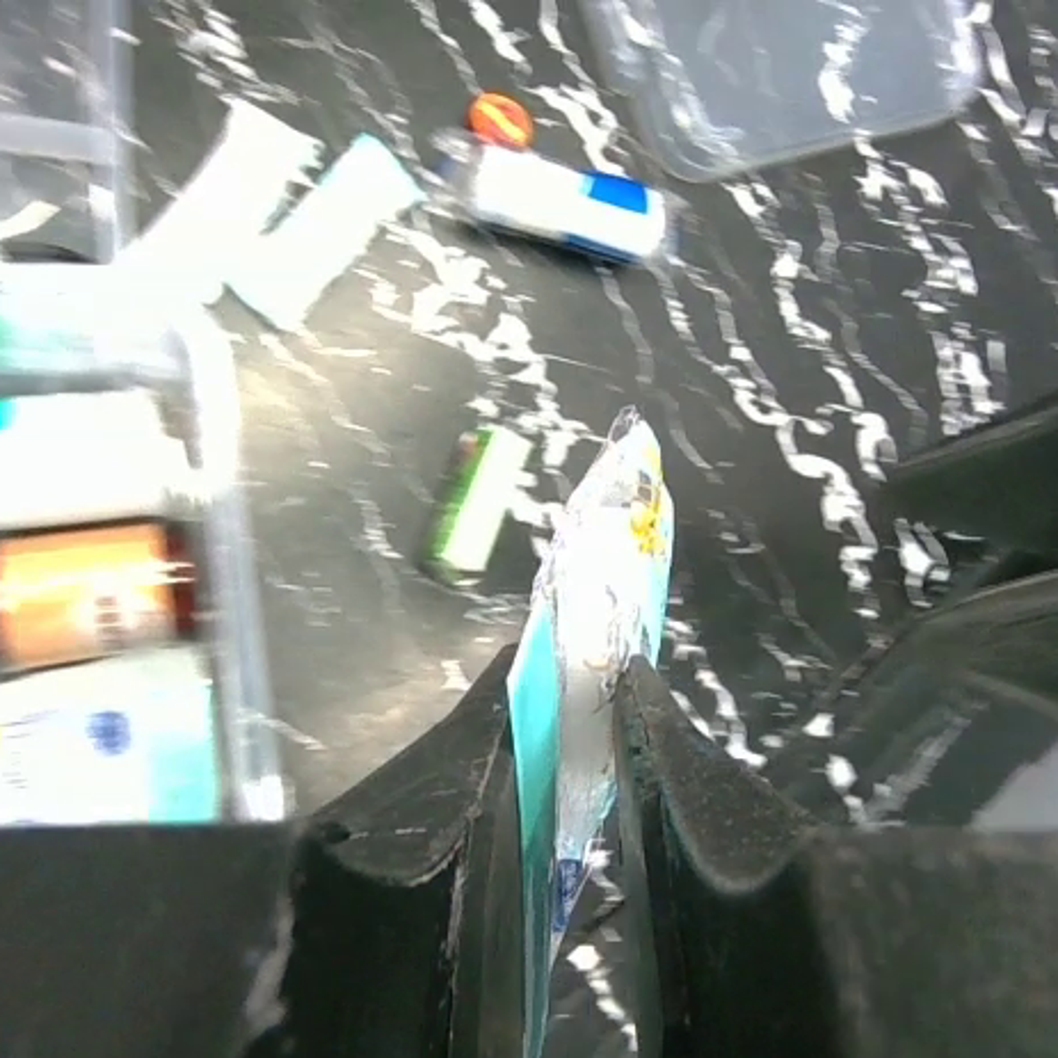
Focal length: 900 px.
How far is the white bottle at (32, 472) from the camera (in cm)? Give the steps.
Real span ~ 4.1 cm
Edges: (28, 398), (36, 525)
Span in the image = sqrt((36 - 28)**2 + (525 - 398)**2) = 127 px
Depth = focal length * real span / span in the image = 900 * 4.1 / 127 = 29.1 cm
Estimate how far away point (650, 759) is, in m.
0.096
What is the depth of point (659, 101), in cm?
43.5
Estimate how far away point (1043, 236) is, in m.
0.549
